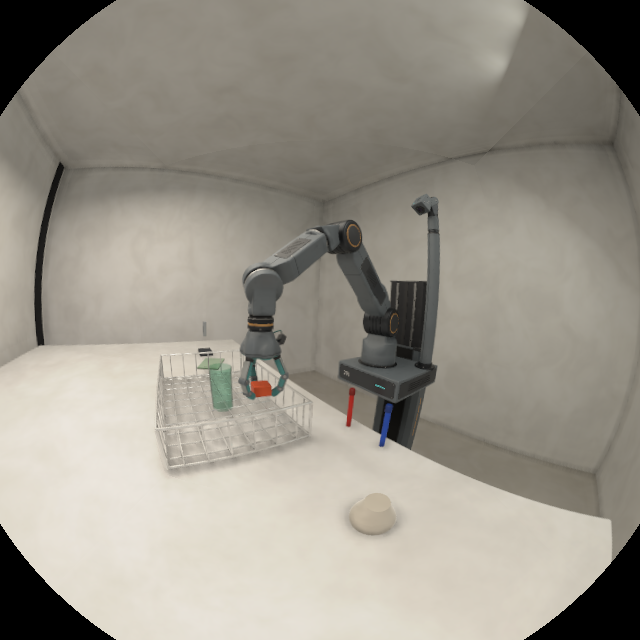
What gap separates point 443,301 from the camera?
1.921 metres

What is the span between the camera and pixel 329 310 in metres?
3.285

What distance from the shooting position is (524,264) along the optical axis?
127.2cm

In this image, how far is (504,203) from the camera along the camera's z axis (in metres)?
1.325

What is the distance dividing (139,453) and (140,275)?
7.600 ft

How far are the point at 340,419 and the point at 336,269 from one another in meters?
2.569

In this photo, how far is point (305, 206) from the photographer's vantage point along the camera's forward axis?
10.330 feet

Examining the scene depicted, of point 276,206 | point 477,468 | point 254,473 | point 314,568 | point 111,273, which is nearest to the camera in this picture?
point 314,568

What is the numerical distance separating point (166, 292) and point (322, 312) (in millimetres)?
2179

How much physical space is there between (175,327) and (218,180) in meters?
1.903

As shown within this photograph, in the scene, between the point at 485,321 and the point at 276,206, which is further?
the point at 276,206

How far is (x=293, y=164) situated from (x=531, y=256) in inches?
100.19

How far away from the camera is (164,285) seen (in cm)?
217.1

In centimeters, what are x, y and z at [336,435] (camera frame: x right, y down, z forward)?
(5.6, 39.2, 70.8)

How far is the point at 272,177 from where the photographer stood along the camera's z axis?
8.176 ft

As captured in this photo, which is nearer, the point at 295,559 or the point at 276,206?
the point at 295,559

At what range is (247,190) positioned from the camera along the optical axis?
259.0 cm

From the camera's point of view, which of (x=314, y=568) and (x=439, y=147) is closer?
(x=314, y=568)

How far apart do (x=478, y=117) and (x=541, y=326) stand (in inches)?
67.03

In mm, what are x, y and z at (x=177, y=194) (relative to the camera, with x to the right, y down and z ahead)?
(-1698, -1495, 2068)

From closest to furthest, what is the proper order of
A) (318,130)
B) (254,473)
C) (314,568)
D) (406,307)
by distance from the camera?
1. (314,568)
2. (254,473)
3. (406,307)
4. (318,130)

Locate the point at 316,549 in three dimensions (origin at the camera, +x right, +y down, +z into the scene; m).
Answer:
(-0.007, 0.433, 0.276)

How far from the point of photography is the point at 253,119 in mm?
1355
